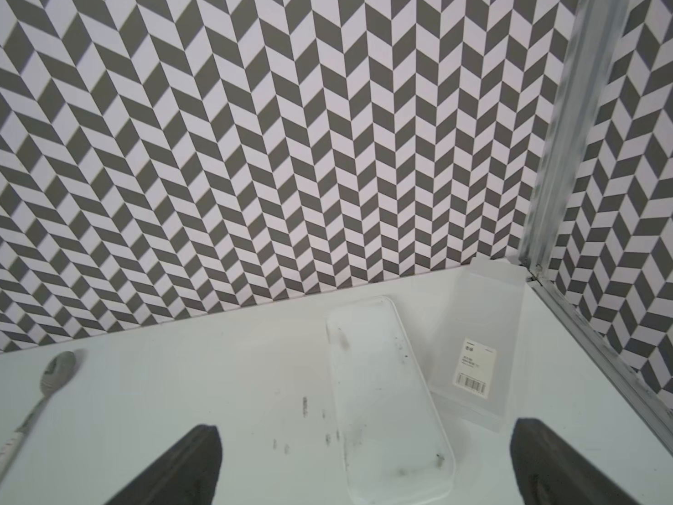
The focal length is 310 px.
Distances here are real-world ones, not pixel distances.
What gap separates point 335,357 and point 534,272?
0.339 m

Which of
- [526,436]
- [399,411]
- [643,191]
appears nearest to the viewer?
[526,436]

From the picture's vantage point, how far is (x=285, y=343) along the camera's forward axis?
38.4 cm

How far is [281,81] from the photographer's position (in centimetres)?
32.5

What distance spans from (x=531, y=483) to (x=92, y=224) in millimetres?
474

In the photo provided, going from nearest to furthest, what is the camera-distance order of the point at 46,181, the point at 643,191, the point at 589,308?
the point at 643,191 < the point at 46,181 < the point at 589,308

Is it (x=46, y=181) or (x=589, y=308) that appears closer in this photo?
(x=46, y=181)

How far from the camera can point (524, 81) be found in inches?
13.73

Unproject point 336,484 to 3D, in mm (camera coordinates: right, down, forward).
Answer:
(0, 182, 256)

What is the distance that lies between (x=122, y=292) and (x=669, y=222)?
0.639 m

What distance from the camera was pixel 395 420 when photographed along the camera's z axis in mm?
270

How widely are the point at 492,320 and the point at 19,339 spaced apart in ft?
2.137

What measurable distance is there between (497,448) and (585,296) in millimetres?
264

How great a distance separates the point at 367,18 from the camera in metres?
0.304

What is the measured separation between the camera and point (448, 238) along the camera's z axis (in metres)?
0.455

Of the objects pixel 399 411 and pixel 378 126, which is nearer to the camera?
pixel 399 411

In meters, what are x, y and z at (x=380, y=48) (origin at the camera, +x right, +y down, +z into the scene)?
(0.047, -0.197, 0.318)

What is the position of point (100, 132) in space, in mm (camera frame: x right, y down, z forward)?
(-254, -120, 332)

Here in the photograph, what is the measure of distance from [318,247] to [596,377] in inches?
13.41

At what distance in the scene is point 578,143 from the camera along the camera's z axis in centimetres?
37.3

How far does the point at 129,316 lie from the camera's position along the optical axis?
1.483ft

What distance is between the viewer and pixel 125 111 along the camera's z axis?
32.3 cm

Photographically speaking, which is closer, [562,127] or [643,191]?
[643,191]
